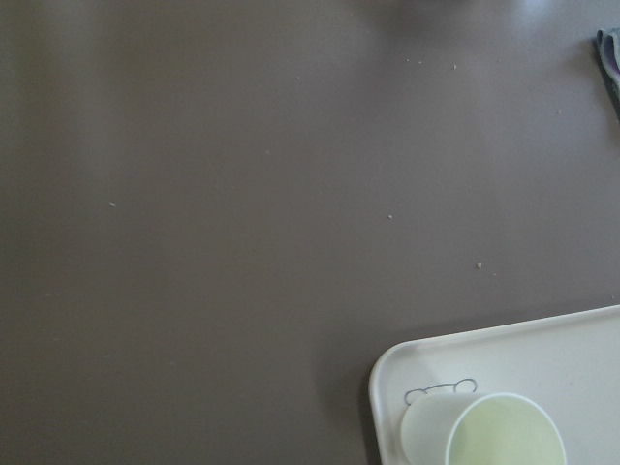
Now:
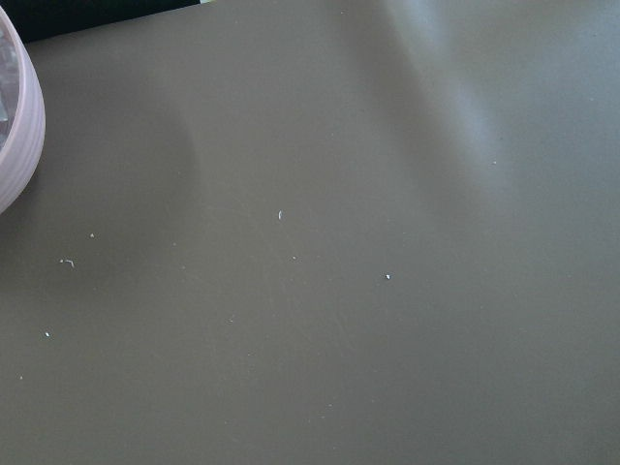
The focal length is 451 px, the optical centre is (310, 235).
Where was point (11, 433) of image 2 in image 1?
out of view
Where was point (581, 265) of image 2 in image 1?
[190, 351]
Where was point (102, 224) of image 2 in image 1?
out of view
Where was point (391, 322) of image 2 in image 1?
out of view
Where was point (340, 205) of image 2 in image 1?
out of view
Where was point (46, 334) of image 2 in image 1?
out of view
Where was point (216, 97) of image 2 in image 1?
out of view
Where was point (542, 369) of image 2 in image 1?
out of view
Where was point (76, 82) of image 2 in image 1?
out of view
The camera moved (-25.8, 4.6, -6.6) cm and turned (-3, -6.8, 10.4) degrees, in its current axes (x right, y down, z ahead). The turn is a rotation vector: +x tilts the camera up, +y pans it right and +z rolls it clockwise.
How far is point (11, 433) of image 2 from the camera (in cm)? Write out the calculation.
In image 1: out of view, so can't triangulate
Depth by eye ≈ 31.9 cm
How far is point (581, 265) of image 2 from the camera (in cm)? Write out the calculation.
In image 1: (190, 351)
Lens distortion: small
Without the rotation = (190, 351) rotated by (3, 6.8, -10.4) degrees = (267, 338)
Parallax in x = 267 - 581 = -314 px
Pixels from centre = 267 - 310 = -43 px
Depth = (focal length × move right - pixels from centre × move ahead) / parallax = (451 × (-25.8) - (-43) × (-6.6)) / (-314) = (-11635.8 - 283.8) / (-314) = -11919.6 / (-314) = 38.0 cm
